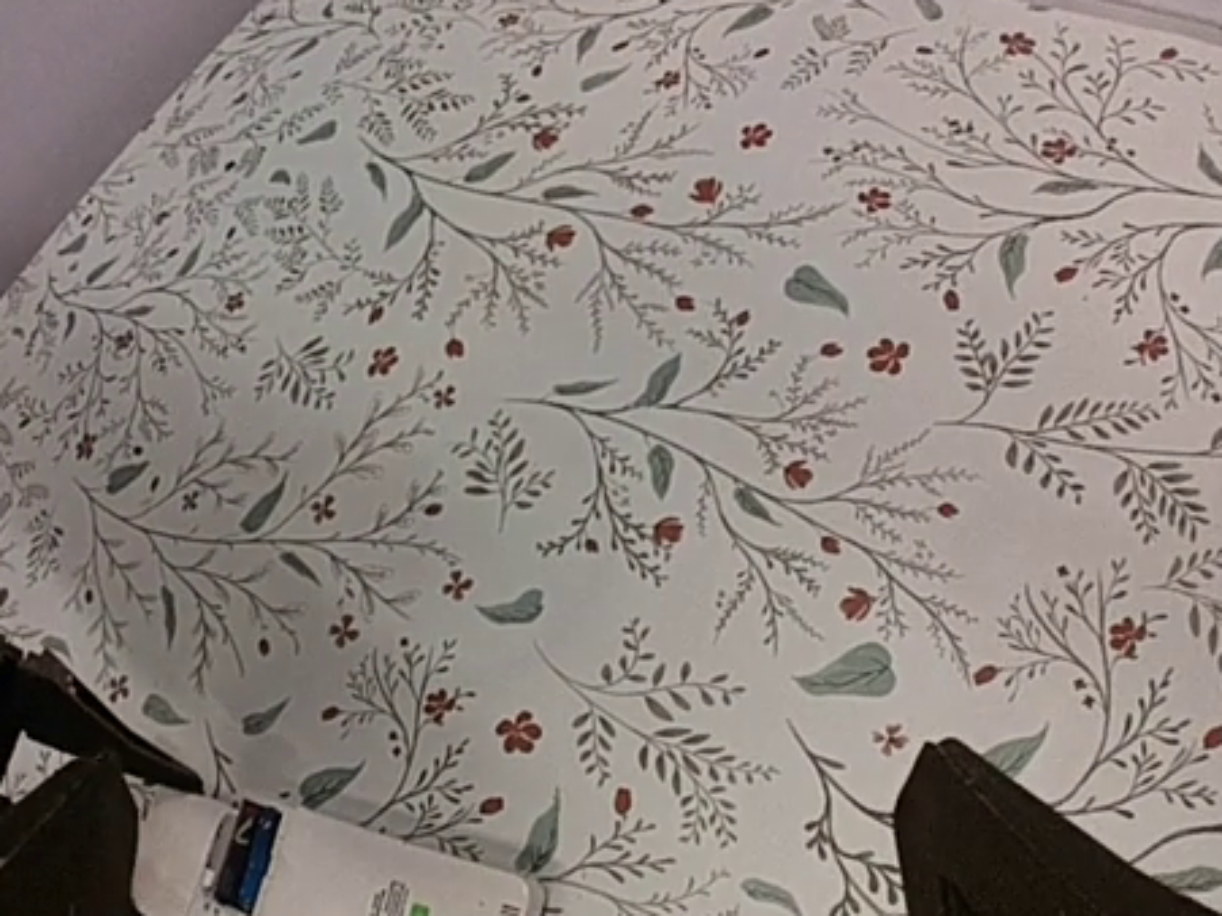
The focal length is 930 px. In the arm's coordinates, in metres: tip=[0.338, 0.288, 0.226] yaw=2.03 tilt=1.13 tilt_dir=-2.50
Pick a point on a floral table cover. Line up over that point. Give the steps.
Floral table cover: pixel (602, 397)
Spot straight below the gripper: (755, 891)
Error right in the picture: about -0.038 m
Error up in the picture: about 0.202 m
Picture right, in the arm's axes = (cos(yaw), sin(yaw)) = (cos(2.03), sin(2.03)) = (-0.443, 0.896)
Picture up, in the arm's axes = (-sin(yaw), cos(yaw)) = (-0.896, -0.443)
Move = error right * picture right + error up * picture up = -0.038 * (-0.443, 0.896) + 0.202 * (-0.896, -0.443) = (-0.164, -0.124) m
Goal = tip + move = (0.338, 0.288) + (-0.164, -0.124) = (0.174, 0.164) m
Length of the move = sqrt((-0.164)^2 + (-0.124)^2) = 0.206 m
Lined up already (within 0.02 m)? 0.206 >= 0.02, so no
